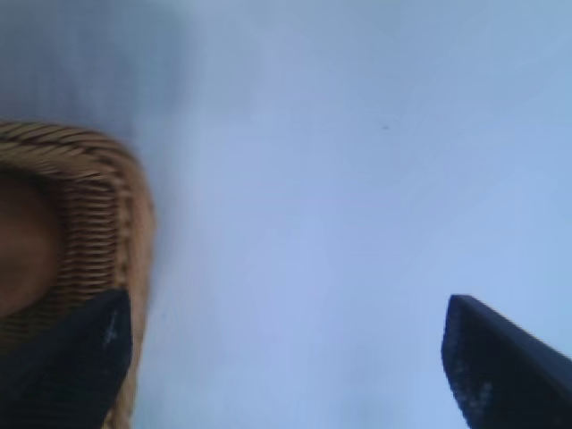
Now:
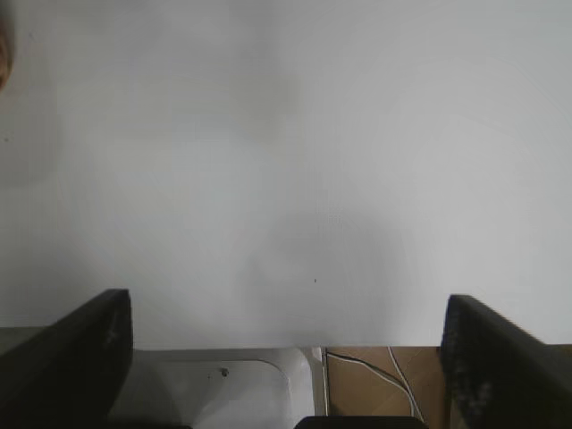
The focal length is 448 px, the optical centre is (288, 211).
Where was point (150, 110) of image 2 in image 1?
[252, 402]
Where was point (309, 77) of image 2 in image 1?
[398, 401]
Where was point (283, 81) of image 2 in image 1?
[375, 400]
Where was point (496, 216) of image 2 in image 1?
out of view
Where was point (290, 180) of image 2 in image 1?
out of view
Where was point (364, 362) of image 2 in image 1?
out of view
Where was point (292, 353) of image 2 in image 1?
out of view
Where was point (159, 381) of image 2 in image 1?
out of view
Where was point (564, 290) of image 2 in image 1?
out of view
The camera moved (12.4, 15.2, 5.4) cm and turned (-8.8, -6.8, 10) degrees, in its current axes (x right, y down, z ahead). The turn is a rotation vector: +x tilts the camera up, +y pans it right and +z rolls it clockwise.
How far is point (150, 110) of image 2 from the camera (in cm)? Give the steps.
Match in image 1: (252, 402)
Lens distortion: small
With the camera's turn undone = (252, 402) rotated by (8.8, 6.8, -10) degrees = (332, 324)
Disparity in y = 324 - 110 = 214 px
Pixels from centre = 324 - 211 = 113 px
Depth = (focal length * move down - pixels from centre * move ahead) / disparity = (448 * 15.2 - 113 * 5.4) / 214 = (6809.6 - 610.2) / 214 = 6199.4 / 214 = 29.0 cm
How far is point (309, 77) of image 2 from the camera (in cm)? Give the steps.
Match in image 1: (398, 401)
Lens distortion: small
With the camera's turn undone = (398, 401) rotated by (8.8, 6.8, -10) degrees = (475, 304)
Disparity in y = 304 - 77 = 227 px
Pixels from centre = 304 - 211 = 93 px
Depth = (focal length * move down - pixels from centre * move ahead) / disparity = (448 * 15.2 - 93 * 5.4) / 227 = (6809.6 - 502.2) / 227 = 6307.4 / 227 = 27.8 cm
